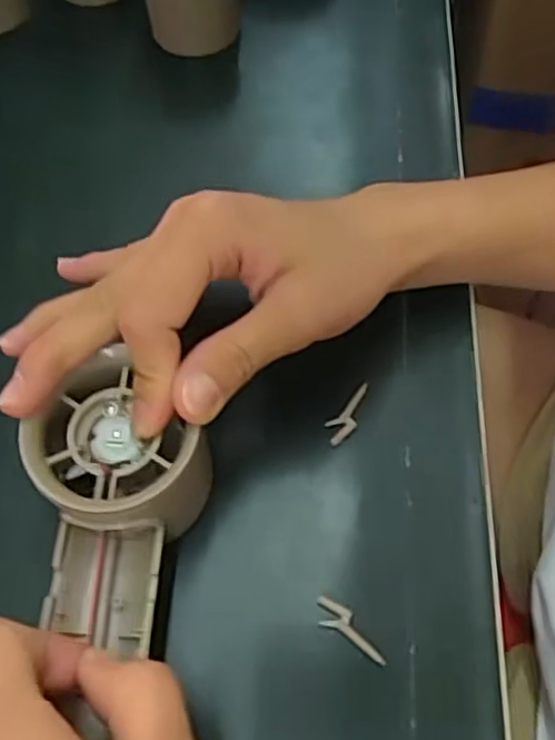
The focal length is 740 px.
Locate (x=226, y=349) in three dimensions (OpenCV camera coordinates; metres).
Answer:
(-0.016, -0.007, 0.235)

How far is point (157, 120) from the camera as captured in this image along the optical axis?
0.394m

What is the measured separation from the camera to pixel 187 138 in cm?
39.8

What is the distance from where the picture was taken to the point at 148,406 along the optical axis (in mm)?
236

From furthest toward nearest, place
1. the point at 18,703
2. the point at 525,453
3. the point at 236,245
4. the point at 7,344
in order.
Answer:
the point at 525,453, the point at 7,344, the point at 236,245, the point at 18,703

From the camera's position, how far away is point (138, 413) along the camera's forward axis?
0.783 ft

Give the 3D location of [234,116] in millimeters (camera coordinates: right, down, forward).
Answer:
(-24, -137, 391)

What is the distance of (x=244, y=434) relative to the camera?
0.315m

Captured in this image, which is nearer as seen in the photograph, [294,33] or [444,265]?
[444,265]

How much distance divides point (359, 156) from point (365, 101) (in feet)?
0.090

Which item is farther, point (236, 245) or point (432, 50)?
point (432, 50)

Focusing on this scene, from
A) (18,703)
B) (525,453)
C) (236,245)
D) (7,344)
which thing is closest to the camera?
(18,703)

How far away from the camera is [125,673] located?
0.202 meters

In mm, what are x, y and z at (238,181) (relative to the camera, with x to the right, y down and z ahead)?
(-22, -104, 403)

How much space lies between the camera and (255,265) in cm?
23.9

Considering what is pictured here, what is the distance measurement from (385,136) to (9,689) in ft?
0.994

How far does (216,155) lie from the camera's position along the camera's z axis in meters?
0.400

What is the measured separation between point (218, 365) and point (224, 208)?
0.050 meters

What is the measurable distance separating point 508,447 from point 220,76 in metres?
0.291

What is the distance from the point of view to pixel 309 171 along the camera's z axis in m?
0.389

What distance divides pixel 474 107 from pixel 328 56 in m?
0.193
